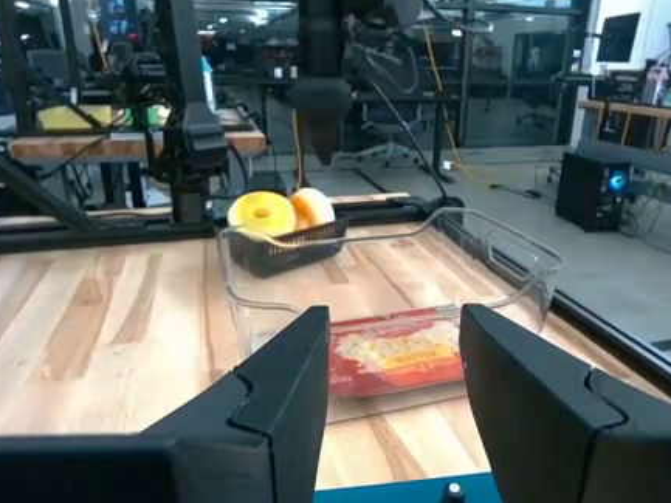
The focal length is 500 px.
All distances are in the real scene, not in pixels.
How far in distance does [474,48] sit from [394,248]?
187.15 inches

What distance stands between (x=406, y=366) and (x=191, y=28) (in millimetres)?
521

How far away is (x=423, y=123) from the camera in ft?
16.056

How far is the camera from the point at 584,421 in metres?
0.059

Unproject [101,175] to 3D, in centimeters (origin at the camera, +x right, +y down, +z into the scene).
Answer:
(-84.1, -27.4, 185.6)

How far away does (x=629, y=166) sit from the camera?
3.157m

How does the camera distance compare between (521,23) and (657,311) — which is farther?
(521,23)

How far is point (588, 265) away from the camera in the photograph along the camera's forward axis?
277.0cm

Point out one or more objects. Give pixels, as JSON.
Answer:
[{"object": "clear tray", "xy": [516, 274]}]

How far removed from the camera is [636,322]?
7.013ft

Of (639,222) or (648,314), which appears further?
(639,222)

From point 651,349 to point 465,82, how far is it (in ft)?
16.134

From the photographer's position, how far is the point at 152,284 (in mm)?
598

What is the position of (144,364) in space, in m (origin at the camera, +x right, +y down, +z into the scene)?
(-0.163, 0.097, 0.441)

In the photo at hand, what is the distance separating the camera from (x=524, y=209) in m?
3.812

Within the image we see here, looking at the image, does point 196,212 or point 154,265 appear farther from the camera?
point 196,212

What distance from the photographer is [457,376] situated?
1.295 ft

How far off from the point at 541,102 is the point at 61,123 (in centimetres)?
460.6
